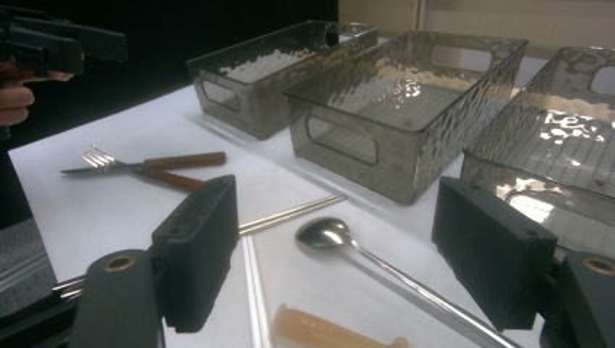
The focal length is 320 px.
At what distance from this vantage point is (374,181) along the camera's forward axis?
290mm

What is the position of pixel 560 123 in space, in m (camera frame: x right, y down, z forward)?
(0.289, -0.057, 0.356)

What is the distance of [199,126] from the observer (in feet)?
1.47

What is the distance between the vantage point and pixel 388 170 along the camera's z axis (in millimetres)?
269

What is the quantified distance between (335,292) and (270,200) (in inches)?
4.58

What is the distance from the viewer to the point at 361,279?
8.93 inches

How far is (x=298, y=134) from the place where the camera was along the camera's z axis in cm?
33.8

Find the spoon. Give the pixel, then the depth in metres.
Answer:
(327,235), 0.254 metres

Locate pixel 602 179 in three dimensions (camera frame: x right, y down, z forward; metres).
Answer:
(0.265, 0.004, 0.281)

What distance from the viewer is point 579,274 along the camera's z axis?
2.27 inches

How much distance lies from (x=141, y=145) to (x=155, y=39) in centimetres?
78.2

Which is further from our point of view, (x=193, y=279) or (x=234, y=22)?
(x=234, y=22)

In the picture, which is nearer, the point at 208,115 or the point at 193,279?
the point at 193,279

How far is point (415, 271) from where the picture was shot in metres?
0.23

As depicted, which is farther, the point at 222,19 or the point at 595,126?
the point at 222,19

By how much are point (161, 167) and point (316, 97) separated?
0.20 metres

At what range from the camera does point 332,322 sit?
0.615 feet

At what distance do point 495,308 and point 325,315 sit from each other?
0.497 ft
